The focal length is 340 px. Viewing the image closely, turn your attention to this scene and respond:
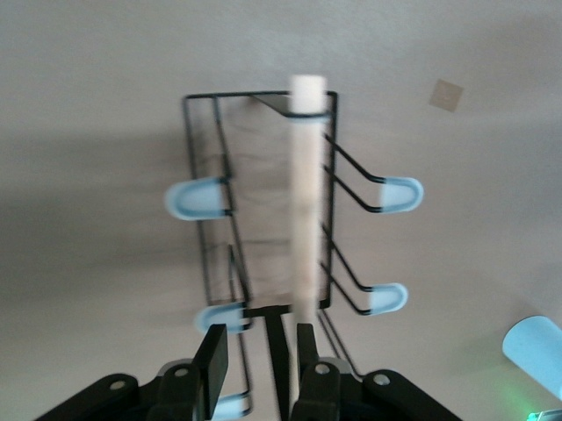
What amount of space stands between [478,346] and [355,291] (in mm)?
211

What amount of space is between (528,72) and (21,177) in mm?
473

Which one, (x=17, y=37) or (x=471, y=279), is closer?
(x=17, y=37)

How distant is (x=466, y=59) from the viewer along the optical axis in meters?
0.310

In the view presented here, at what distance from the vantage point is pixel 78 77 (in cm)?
26.9

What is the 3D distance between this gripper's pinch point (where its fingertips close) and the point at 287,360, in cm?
17.8

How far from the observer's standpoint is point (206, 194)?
0.159 m

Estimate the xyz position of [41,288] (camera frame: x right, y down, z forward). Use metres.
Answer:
(-0.236, 0.073, 0.328)

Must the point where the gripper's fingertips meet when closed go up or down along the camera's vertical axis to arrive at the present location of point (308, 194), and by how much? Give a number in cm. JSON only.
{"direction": "up", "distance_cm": 7.1}

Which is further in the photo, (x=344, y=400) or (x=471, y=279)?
(x=471, y=279)

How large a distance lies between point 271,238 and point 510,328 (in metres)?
0.355

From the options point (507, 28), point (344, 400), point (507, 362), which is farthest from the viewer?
point (507, 362)

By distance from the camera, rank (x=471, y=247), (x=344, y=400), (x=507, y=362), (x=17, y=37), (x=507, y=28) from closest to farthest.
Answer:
(x=344, y=400)
(x=17, y=37)
(x=507, y=28)
(x=471, y=247)
(x=507, y=362)

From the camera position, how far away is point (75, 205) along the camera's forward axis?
1.000 ft

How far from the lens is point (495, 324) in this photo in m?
0.442

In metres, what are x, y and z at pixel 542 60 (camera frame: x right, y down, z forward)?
(0.246, -0.147, 0.322)

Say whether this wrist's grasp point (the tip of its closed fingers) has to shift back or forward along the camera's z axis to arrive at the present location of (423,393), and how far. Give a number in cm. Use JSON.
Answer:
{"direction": "back", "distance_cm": 6.2}

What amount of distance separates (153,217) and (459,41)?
32.4 cm

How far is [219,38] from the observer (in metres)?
0.274

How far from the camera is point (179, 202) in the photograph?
157 millimetres

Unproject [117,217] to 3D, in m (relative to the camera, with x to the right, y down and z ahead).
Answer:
(-0.155, 0.003, 0.314)

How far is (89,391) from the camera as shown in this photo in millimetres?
106

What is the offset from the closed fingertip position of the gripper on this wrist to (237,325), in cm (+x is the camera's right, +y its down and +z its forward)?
(-1.6, 0.2, 3.2)

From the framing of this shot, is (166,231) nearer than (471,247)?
Yes

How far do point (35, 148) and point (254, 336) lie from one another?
11.08 inches

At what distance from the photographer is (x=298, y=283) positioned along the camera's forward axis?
16.2 cm

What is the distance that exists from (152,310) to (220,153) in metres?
0.183
